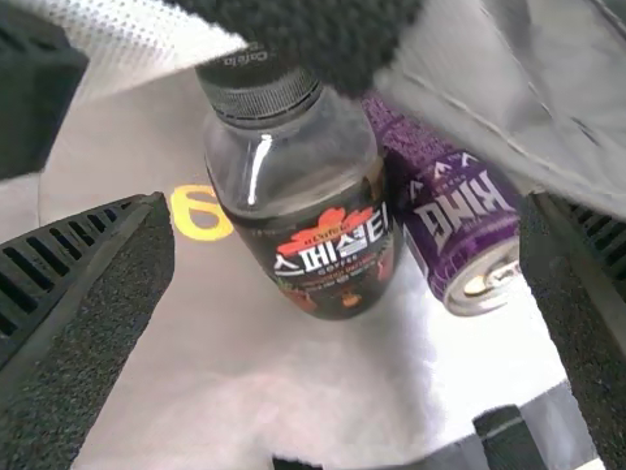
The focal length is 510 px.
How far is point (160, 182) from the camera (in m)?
0.306
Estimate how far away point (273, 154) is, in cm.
18.8
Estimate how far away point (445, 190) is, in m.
0.221
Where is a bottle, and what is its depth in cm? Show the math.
Location: (313, 212)
Endpoints: (222, 210), (380, 153)
Apparent size = sqrt((380 - 222)^2 + (210 - 153)^2) = 168 px
True size ≈ 6.6 cm
Distance = focal length * true size / apparent size = 510 * 6.6 / 168 = 20.0 cm
